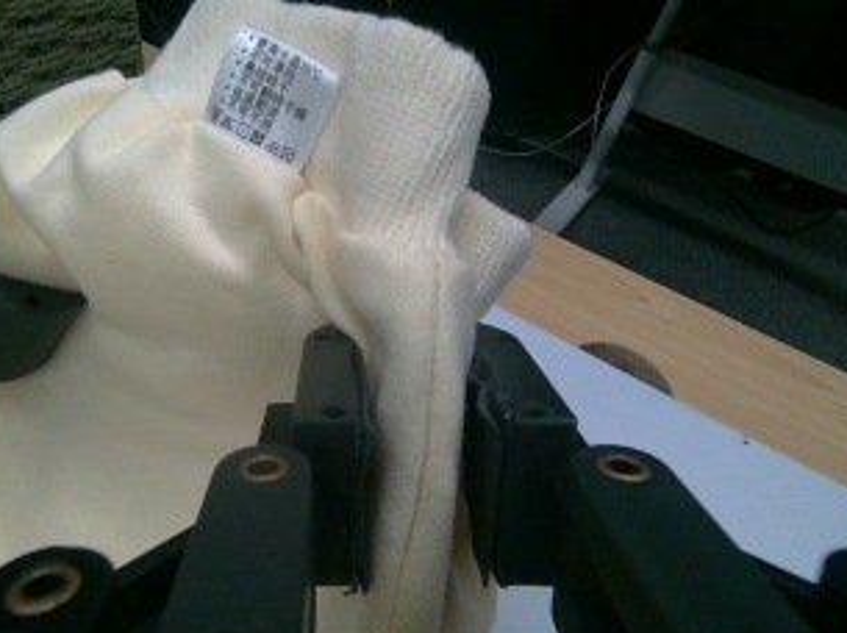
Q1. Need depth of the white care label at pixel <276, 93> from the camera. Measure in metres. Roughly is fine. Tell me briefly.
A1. The depth of the white care label at pixel <276, 93> is 0.09 metres.

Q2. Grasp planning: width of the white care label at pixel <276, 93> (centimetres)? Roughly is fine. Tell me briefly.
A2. The white care label at pixel <276, 93> has a width of 2 centimetres.

